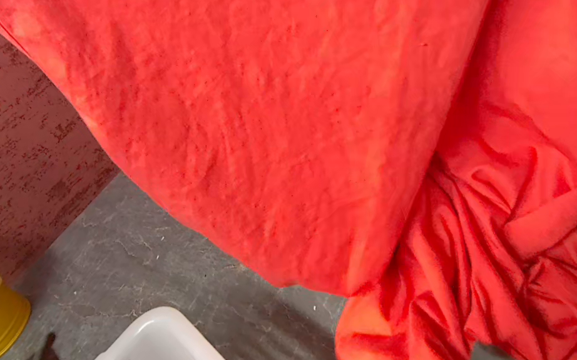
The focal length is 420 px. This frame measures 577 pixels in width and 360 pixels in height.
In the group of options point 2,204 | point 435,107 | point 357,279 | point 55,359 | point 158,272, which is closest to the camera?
point 55,359

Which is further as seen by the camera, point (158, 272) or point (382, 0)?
point (158, 272)

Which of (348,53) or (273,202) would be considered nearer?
(348,53)

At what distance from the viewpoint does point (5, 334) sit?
1.873 feet

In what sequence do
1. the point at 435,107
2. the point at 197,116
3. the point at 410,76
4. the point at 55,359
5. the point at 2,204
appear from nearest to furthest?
the point at 55,359 < the point at 197,116 < the point at 410,76 < the point at 435,107 < the point at 2,204

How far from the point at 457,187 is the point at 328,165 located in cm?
12.9

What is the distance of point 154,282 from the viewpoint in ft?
1.789

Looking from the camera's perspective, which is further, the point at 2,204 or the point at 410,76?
the point at 2,204

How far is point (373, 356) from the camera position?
0.332 metres

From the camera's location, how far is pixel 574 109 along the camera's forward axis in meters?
0.301

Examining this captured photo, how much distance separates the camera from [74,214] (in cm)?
78.2

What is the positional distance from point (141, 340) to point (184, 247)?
21.4 centimetres

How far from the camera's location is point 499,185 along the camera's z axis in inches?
13.25

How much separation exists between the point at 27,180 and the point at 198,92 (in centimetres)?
62.1

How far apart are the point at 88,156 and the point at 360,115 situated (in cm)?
64.6

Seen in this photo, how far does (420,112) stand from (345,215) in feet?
0.291

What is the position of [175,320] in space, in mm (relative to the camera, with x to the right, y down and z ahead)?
(-92, 103, 344)

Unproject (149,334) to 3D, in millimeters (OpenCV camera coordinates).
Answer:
(-116, 117, 354)

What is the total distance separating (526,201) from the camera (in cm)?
33.2

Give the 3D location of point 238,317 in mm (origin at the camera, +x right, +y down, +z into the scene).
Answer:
(-54, 132, 456)

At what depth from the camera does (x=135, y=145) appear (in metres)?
0.236

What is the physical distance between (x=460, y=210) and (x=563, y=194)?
6.8 cm

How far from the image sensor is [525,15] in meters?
0.293
